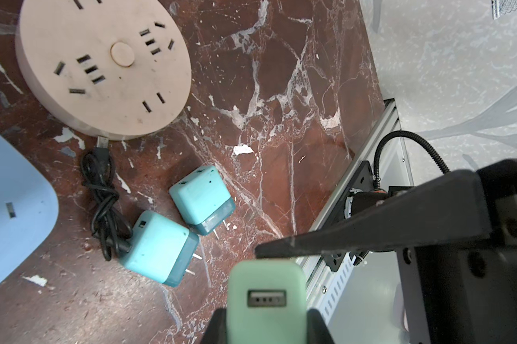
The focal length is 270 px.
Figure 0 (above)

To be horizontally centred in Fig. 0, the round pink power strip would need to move right.
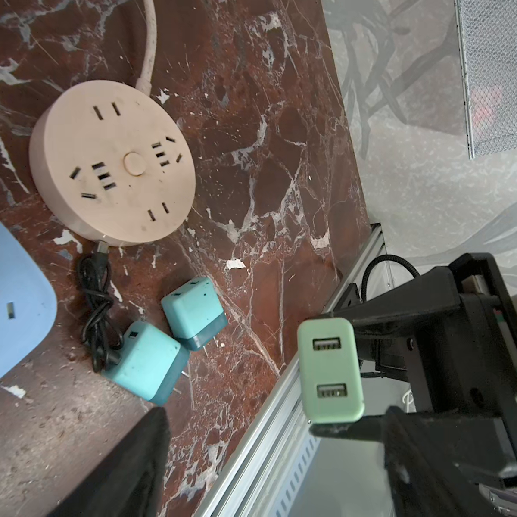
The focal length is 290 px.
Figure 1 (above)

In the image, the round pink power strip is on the left.
